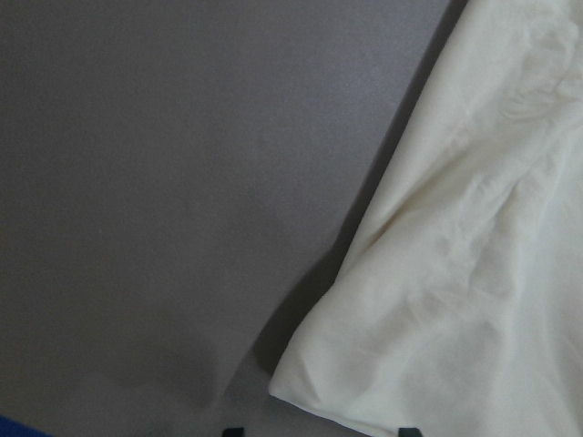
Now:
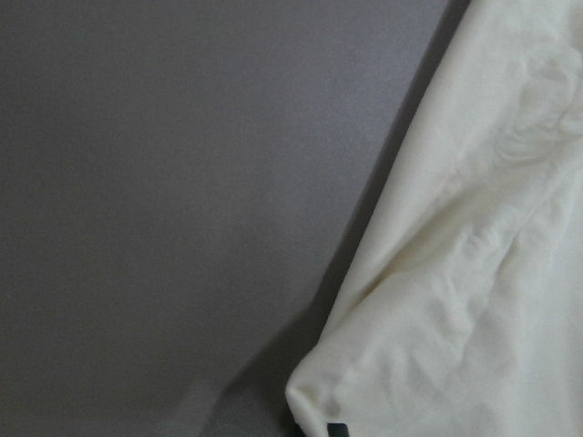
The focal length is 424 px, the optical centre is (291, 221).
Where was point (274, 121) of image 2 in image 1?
[310, 67]
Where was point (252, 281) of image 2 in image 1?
[287, 210]
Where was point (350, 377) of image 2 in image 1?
[370, 296]
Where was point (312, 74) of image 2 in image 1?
[344, 27]
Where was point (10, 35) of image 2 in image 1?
out of view
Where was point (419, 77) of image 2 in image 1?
[435, 38]
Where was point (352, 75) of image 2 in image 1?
[378, 31]
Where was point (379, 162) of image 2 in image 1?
[398, 113]
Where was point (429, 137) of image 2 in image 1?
[443, 93]
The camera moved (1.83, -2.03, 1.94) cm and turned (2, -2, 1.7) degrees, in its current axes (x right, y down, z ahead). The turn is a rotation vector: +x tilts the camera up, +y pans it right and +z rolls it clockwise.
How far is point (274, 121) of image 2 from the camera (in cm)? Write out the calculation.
In image 1: (310, 67)
Lens distortion: small
Without the rotation = (310, 67) rotated by (-2, 2, -1.7) degrees = (320, 83)
Shift in x = 320 - 274 = 46 px
Pixels from centre = 320 - 291 = 29 px
Depth = (focal length * move right - pixels from centre * move ahead) / shift = (424 * 1.83 - 29 * 1.94) / 46 = (775.92 - 56.26) / 46 = 719.66 / 46 = 15.6 cm
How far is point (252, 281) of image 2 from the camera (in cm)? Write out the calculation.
In image 1: (287, 210)
Lens distortion: small
Without the rotation = (287, 210) rotated by (-2, 2, -1.7) degrees = (302, 225)
Shift in y = 225 - 281 = -56 px
Pixels from centre = 225 - 221 = 4 px
Depth = (focal length * move down - pixels from centre * move ahead) / shift = (424 * (-2.03) - 4 * 1.94) / (-56) = (-860.72 - 7.76) / (-56) = -868.48 / (-56) = 15.5 cm
